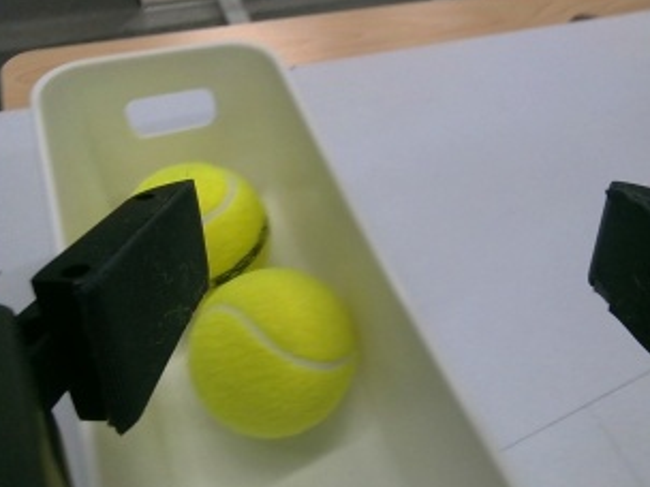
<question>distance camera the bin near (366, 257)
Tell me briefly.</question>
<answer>Around 6.5 in.</answer>
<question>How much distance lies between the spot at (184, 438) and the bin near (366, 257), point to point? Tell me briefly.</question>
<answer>Looks like 4.8 in.</answer>
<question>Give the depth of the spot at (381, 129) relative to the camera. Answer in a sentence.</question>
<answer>It's about 13.0 in away.</answer>
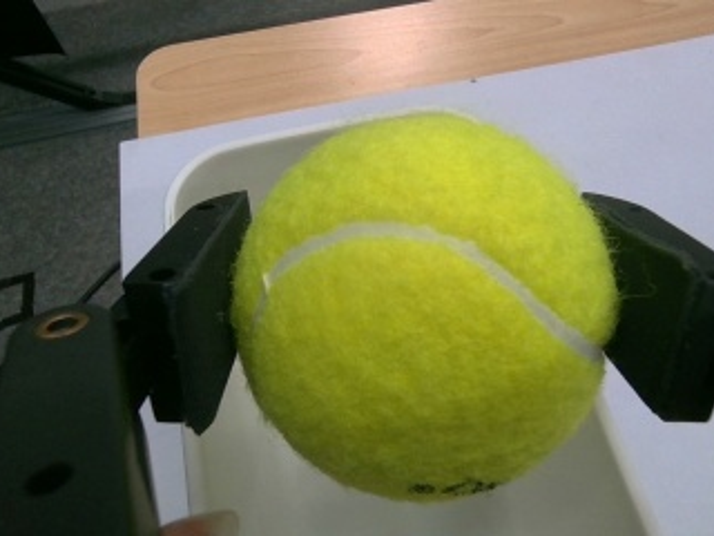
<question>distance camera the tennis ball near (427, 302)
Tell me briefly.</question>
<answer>Around 2.8 in.</answer>
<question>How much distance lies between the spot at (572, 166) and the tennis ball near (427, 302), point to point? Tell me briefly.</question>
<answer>Looks like 8.6 in.</answer>
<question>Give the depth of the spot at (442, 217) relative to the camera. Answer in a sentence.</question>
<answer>It's about 2.9 in away.</answer>
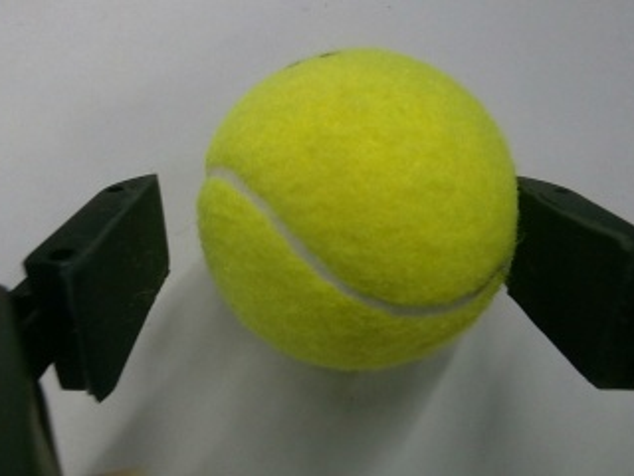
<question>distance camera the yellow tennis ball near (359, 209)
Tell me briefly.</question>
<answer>Around 2.5 in.</answer>
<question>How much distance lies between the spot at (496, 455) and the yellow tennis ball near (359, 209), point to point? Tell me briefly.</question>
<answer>Looks like 3.2 in.</answer>
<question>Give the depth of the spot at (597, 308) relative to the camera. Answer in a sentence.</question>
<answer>It's about 3.0 in away.</answer>
